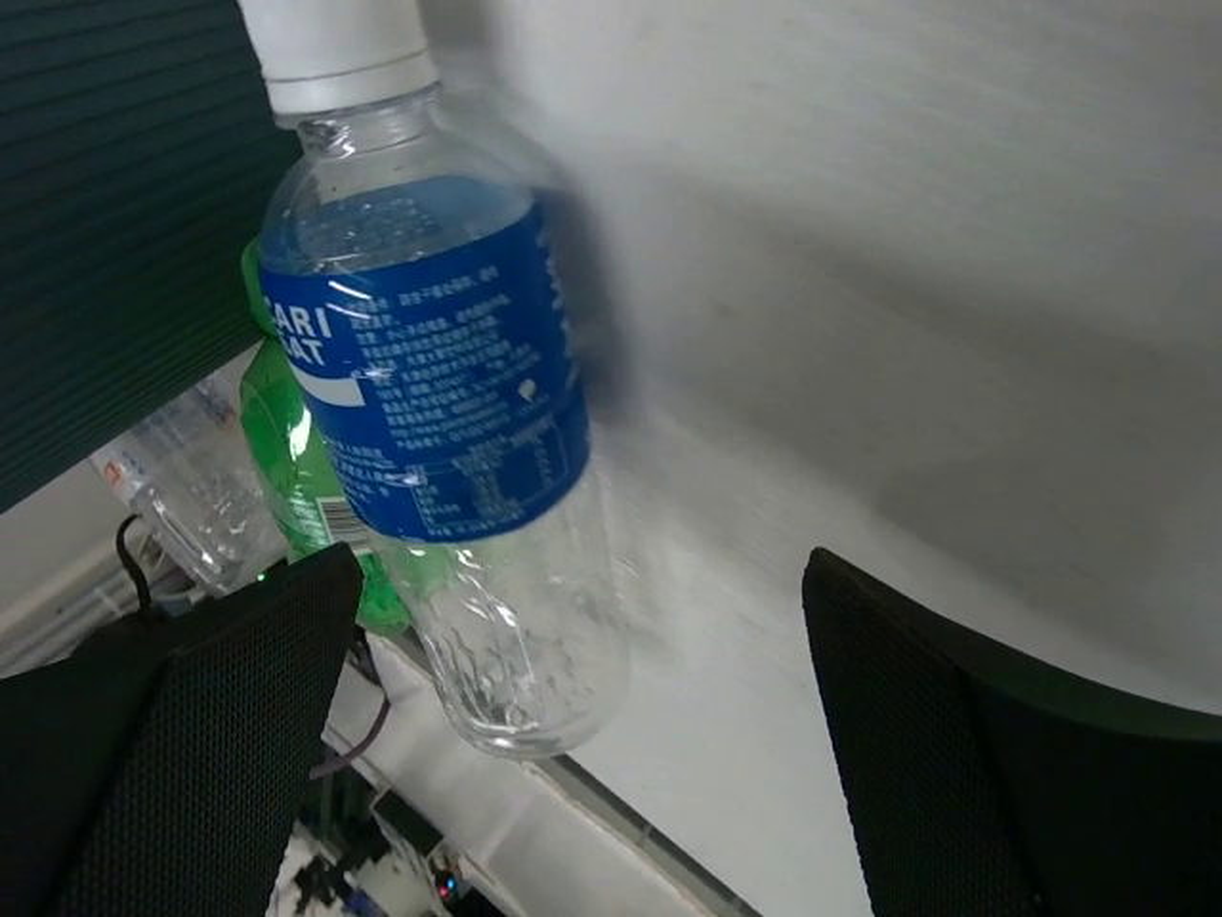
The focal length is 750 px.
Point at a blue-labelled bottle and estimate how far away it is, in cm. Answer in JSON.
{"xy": [405, 266], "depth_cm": 14.3}
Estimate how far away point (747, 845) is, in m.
0.33
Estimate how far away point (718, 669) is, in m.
0.25
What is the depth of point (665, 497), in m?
0.21
